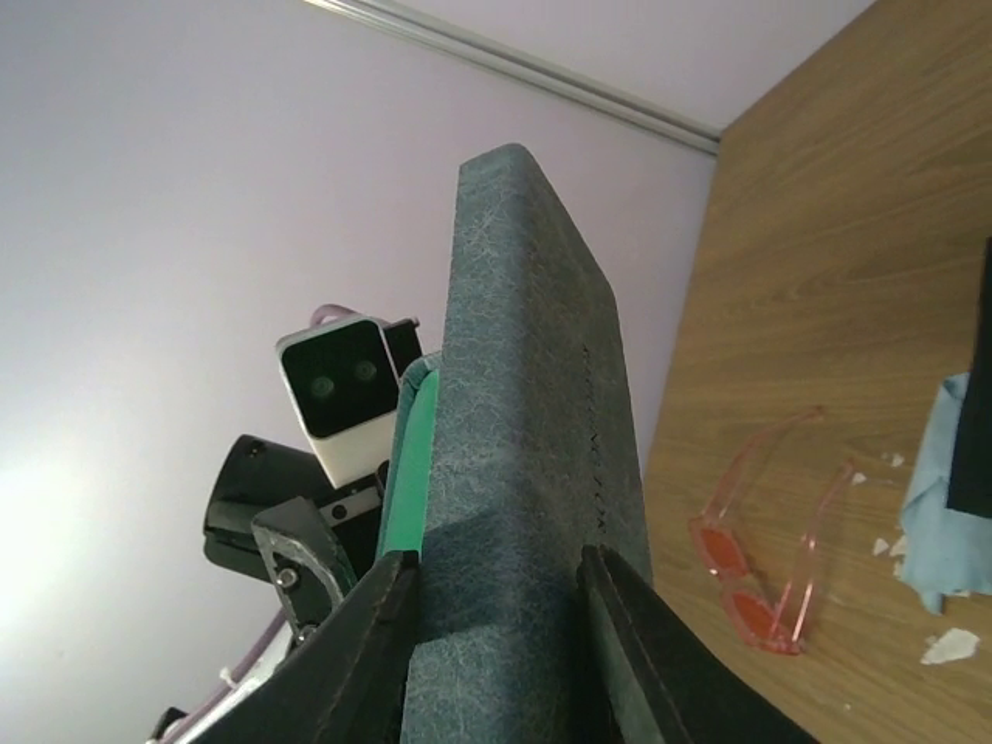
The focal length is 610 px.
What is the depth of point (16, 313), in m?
0.70
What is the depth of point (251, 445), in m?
0.31
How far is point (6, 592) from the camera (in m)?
0.69
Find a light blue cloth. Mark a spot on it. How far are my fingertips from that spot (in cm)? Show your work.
Where the fingertips would meet: pixel (501, 583), depth ≈ 9.6 cm
Light blue cloth: pixel (949, 554), depth ≈ 34.5 cm
Ahead = object depth − fingertip depth = 34.5 − 9.6 = 24.9 cm
Right of the fingertips ≈ 25.9 cm
Down from the fingertips ≈ 7.0 cm
Straight-line distance = √(ahead² + right² + down²) = √(24.9² + 25.9² + 7.0²) = 36.6 cm
